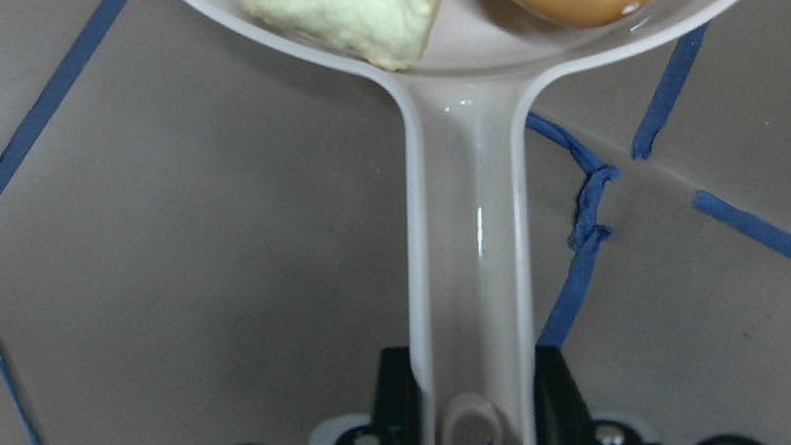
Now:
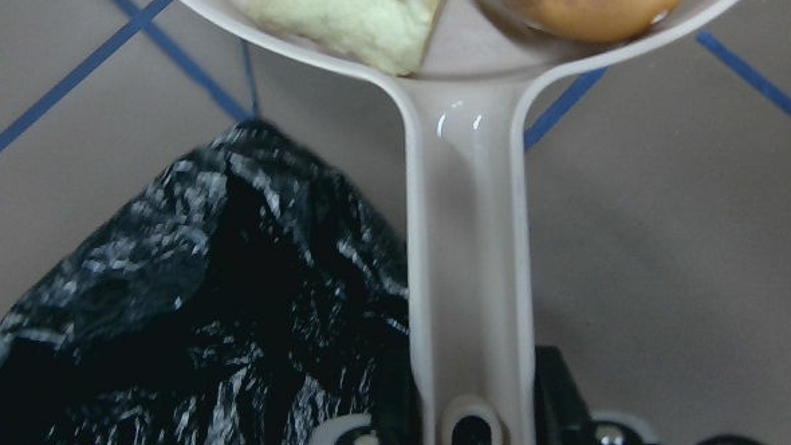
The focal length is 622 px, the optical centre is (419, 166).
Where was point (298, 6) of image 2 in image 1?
moved
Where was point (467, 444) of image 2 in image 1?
moved
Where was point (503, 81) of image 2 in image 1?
moved
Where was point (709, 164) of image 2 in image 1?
[765, 396]
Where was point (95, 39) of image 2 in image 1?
out of view
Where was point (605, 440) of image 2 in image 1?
on the gripper
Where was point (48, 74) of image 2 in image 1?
out of view
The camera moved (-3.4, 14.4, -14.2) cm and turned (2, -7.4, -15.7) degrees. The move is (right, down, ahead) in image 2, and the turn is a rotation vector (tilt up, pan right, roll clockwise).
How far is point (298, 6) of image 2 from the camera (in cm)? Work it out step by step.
In image 1: it moved, so can't triangulate
Estimated depth ≈ 21.8 cm
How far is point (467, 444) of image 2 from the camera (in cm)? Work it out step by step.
In image 1: it moved, so can't triangulate
Estimated depth ≈ 14.8 cm
